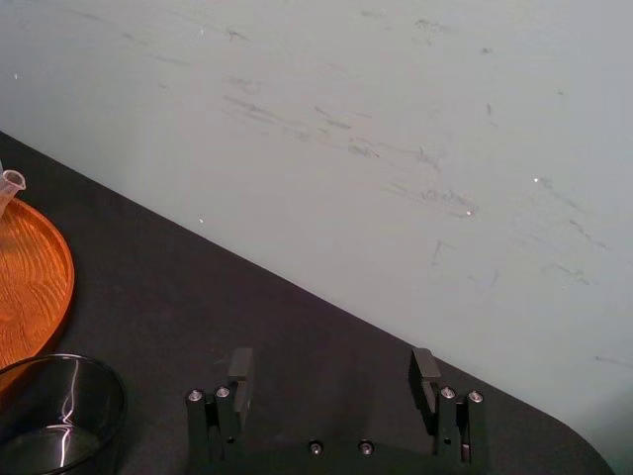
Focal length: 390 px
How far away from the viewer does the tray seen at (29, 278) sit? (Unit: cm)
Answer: The depth is 30.5 cm.
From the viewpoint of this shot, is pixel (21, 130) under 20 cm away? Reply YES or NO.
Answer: NO
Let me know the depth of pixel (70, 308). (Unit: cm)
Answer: The camera is 30.1 cm from pixel (70, 308).
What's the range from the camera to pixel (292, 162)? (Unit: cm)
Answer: It's roughly 40.8 cm from the lens.
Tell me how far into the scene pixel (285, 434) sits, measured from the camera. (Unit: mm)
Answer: Looks like 274 mm.
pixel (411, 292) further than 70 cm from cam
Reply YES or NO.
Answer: NO
